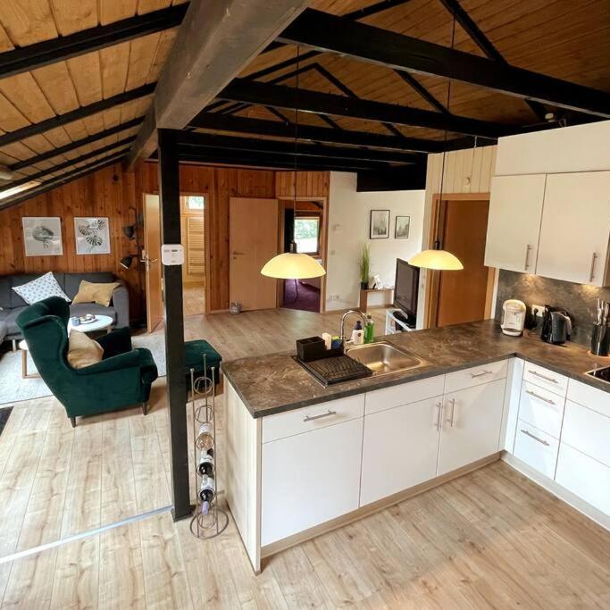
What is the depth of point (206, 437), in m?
2.496
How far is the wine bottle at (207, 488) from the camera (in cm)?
246.6
